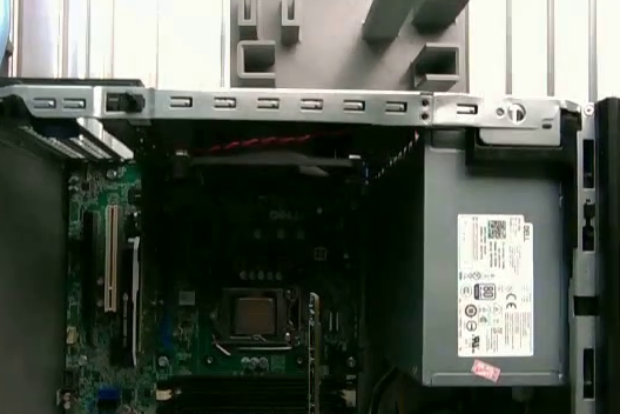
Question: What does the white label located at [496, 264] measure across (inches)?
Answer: Around 1.6 in, I'd say.

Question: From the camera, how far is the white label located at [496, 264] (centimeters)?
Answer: Somewhere near 25.3 cm.

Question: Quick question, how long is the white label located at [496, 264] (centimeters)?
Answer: close to 7.6 cm

